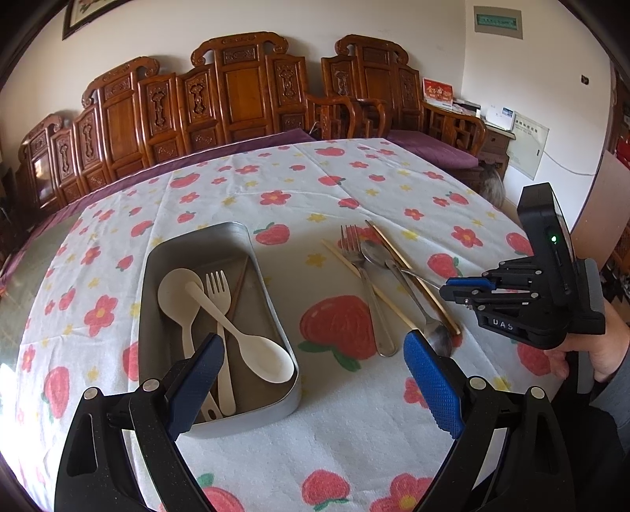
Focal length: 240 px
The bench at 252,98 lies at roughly 101.4 cm from the camera.
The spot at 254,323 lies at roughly 23.4 cm from the camera.
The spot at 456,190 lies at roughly 46.0 cm from the camera.
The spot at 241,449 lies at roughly 14.6 cm from the camera.
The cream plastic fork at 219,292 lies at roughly 24.4 cm from the camera.
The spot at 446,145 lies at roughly 107.2 cm from the camera.
